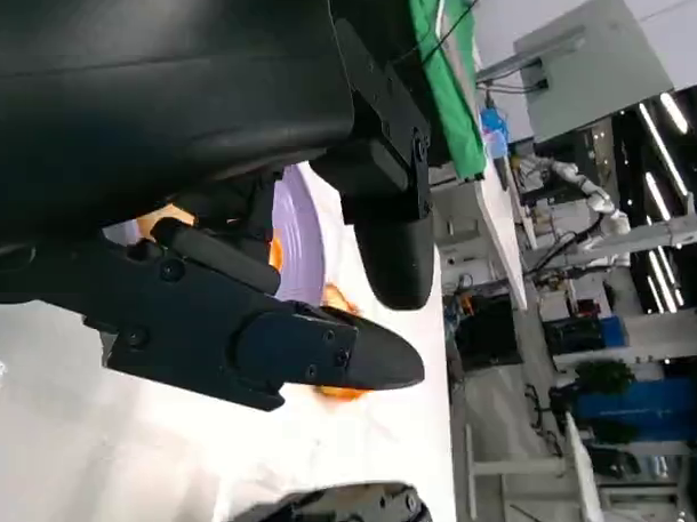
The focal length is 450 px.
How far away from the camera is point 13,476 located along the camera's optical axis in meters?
0.186

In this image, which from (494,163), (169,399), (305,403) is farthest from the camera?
(494,163)

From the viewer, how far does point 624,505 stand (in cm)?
444.0

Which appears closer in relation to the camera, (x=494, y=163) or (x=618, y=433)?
(x=494, y=163)

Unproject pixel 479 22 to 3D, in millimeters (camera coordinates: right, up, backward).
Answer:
(610, 1119, -2059)

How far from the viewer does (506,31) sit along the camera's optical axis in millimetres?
2082

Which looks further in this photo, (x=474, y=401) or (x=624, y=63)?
(x=474, y=401)

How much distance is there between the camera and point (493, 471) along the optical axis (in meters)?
2.665

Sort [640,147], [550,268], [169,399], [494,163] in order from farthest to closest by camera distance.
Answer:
[640,147]
[550,268]
[494,163]
[169,399]

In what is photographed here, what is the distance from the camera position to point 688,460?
429.6 cm

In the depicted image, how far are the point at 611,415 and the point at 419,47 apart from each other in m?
5.105

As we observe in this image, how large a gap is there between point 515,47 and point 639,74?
44.8 cm

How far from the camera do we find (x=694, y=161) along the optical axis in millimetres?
3945

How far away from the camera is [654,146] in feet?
13.795

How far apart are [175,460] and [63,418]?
0.069 metres

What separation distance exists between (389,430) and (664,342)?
513.2 centimetres

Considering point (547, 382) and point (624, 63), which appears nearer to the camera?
point (624, 63)

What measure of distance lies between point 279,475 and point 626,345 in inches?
207.42

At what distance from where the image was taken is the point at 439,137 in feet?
3.189

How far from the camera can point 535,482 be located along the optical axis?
3.029m

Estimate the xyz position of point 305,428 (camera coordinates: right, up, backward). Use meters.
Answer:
(-0.034, -0.136, -0.364)

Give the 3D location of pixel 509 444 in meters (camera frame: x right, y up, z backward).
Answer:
(1.220, -1.406, -3.379)

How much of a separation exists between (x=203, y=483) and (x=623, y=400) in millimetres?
5452
